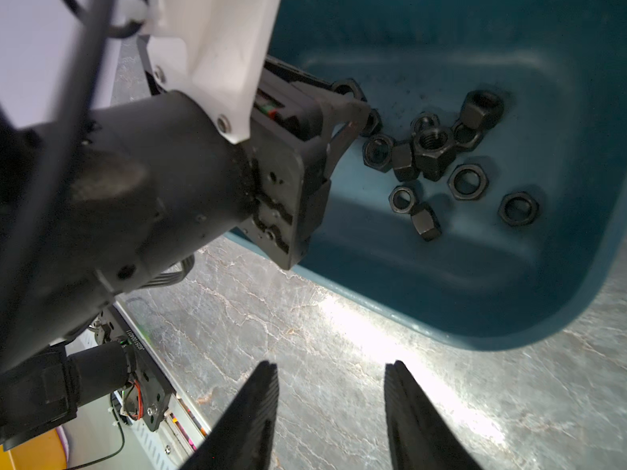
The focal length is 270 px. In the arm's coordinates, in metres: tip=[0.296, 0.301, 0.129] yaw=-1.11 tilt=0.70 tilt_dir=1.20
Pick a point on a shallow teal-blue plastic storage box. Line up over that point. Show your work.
Shallow teal-blue plastic storage box: pixel (583, 58)
Where the gripper would land: (405, 307)
Offset right in the image ≈ 0.092 m
Offset up in the image ≈ 0.129 m
Image right, in the arm's axes = (cos(yaw), sin(yaw)) = (cos(-1.11), sin(-1.11)) = (0.445, -0.896)
Image up, in the arm's axes = (-sin(yaw), cos(yaw)) = (0.896, 0.445)
Move = offset right · image right + offset up · image up = 0.092 · (0.445, -0.896) + 0.129 · (0.896, 0.445) = (0.157, -0.025) m
New position = tip + move = (0.296, 0.301) + (0.157, -0.025) = (0.453, 0.276) m
Length of the move = √(0.157² + (-0.025)²) = 0.159 m
Lined up to begin with (within 0.02 m)? 0.159 ≥ 0.02, so no
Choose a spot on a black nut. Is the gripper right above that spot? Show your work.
Black nut: pixel (482, 111)
Where the gripper would land: (405, 307)
Offset right in the image ≈ 0.048 m
Offset up in the image ≈ 0.113 m
Image right, in the arm's axes = (cos(yaw), sin(yaw)) = (cos(-1.11), sin(-1.11)) = (0.445, -0.896)
Image up, in the arm's axes = (-sin(yaw), cos(yaw)) = (0.896, 0.445)
Move = offset right · image right + offset up · image up = 0.048 · (0.445, -0.896) + 0.113 · (0.896, 0.445) = (0.123, 0.007) m
New position = tip + move = (0.296, 0.301) + (0.123, 0.007) = (0.419, 0.308) m
Length of the move = √(0.123² + 0.007²) = 0.123 m
Lined up (within 0.02 m)? 0.123 ≥ 0.02, so no
